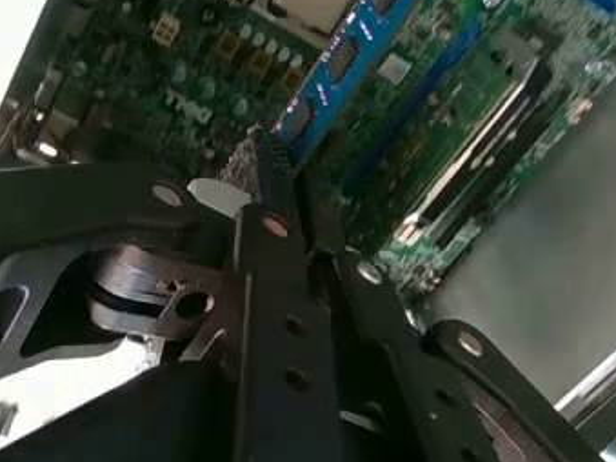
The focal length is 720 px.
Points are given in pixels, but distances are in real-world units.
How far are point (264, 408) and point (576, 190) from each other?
330 mm

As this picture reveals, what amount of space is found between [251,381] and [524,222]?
341 millimetres

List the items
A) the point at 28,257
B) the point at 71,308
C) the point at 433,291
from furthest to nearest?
the point at 433,291 → the point at 71,308 → the point at 28,257

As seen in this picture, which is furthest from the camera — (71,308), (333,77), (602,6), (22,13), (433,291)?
(433,291)

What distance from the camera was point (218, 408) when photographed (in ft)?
0.28

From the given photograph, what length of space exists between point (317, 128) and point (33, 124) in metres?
0.22

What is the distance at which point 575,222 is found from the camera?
0.37 m

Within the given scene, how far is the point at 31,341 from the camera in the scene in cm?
10.1

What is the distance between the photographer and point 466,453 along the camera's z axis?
9.2 centimetres

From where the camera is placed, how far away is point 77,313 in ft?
0.36

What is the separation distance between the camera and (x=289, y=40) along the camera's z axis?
0.35 meters

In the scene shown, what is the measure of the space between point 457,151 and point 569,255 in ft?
0.29

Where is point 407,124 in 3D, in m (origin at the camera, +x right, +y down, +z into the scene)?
(0.049, -0.053, 0.369)

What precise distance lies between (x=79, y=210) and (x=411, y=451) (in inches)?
2.19

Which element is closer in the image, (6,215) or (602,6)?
(6,215)

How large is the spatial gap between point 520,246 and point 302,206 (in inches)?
10.59

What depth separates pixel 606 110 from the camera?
38.1 cm

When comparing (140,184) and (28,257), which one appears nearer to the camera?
(28,257)

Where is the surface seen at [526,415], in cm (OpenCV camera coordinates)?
(3.3, 2.8, 11.4)

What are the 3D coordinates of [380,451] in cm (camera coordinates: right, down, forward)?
(0.9, 2.8, 9.4)

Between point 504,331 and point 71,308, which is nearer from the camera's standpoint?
point 71,308

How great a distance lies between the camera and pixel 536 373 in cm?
34.4

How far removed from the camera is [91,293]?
0.11 metres
